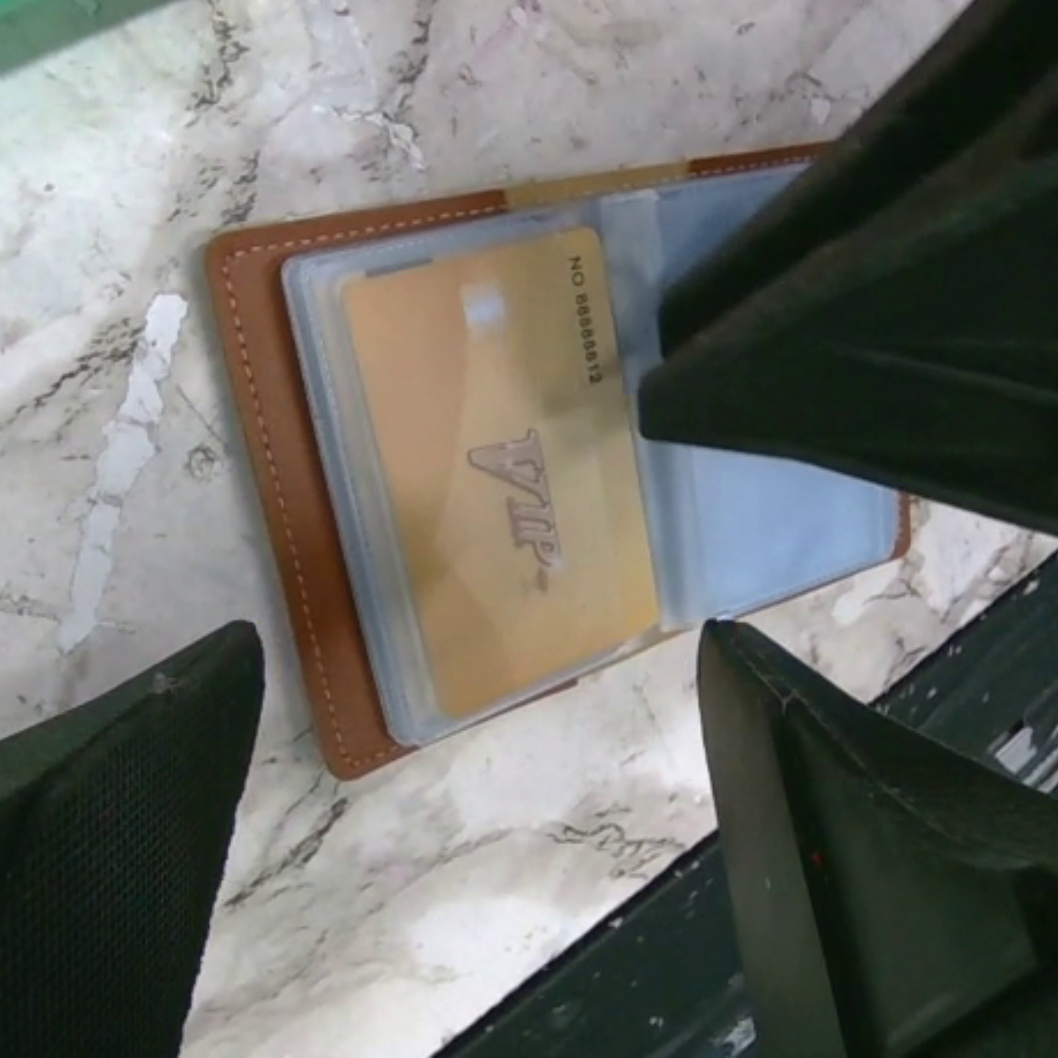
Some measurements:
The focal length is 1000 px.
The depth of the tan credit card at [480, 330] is 18.4 centimeters.
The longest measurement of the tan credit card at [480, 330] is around 8.6 centimeters.
